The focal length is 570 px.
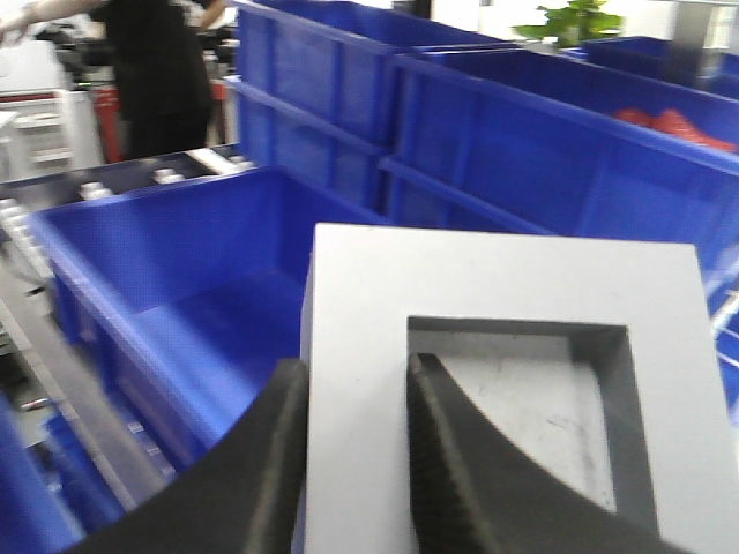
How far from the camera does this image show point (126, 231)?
69.3 cm

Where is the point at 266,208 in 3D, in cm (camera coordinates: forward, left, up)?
(83.5, 13.3, 6.3)

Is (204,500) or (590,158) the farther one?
(590,158)

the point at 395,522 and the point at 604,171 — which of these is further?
the point at 604,171

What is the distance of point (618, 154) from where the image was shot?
640mm

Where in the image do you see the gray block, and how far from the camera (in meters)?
(495,290), 0.130 meters

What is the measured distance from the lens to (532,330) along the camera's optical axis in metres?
0.134

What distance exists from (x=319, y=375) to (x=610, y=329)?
0.225ft

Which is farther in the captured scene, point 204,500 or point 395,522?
point 395,522

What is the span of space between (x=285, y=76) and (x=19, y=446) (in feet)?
2.824

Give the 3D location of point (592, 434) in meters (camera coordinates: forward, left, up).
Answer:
(0.131, -0.054, -0.042)

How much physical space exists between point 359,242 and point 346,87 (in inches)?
34.80

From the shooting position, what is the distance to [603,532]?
0.201ft

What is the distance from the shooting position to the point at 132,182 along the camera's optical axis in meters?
1.136

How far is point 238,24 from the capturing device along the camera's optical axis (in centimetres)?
112.5

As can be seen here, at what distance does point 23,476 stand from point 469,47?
918 millimetres

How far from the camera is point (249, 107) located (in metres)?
1.205

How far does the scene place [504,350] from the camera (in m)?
0.136
